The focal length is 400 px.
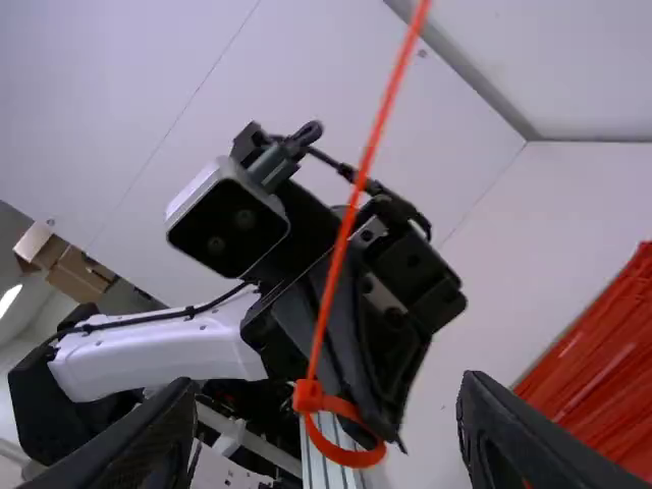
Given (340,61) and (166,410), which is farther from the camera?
(340,61)

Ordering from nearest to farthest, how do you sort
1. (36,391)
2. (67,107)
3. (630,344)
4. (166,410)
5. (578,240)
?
(166,410) < (36,391) < (630,344) < (578,240) < (67,107)

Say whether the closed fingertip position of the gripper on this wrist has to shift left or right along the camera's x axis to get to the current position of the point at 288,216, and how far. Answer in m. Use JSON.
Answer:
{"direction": "left", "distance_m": 0.020}

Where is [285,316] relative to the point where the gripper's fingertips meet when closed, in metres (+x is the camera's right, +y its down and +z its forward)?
(-0.019, -0.005, 0.085)

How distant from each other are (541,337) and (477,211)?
0.399m

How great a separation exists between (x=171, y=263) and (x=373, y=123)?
20.31 inches

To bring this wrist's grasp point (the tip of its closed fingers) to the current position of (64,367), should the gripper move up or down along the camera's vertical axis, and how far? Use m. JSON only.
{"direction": "down", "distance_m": 0.062}

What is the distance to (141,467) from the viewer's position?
6.8 cm

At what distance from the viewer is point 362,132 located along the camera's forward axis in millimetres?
825

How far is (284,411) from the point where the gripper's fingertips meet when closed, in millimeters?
868

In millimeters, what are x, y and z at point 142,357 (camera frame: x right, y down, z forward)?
(-150, 87, 321)

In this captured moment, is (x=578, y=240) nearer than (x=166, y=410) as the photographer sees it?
No

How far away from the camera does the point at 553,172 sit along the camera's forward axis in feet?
2.388

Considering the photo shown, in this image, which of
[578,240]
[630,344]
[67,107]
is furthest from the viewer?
[67,107]

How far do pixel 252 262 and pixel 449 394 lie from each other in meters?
0.513

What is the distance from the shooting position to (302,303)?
17.8 centimetres

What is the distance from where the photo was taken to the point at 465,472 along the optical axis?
49.7 centimetres

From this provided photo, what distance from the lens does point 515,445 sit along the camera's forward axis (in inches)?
2.69

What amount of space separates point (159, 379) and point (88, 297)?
258.1 cm

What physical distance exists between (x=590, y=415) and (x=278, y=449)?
1.061 m

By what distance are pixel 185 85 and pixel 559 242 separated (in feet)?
2.346

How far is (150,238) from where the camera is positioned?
83.2 centimetres

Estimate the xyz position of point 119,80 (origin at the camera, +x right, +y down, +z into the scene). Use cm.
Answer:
(-39.2, -31.8, 74.8)

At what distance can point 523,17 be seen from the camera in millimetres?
593

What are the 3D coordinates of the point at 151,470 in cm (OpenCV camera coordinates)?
(-3.3, 4.1, 7.4)

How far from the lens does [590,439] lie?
1.296 feet

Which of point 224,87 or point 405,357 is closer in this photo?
point 405,357
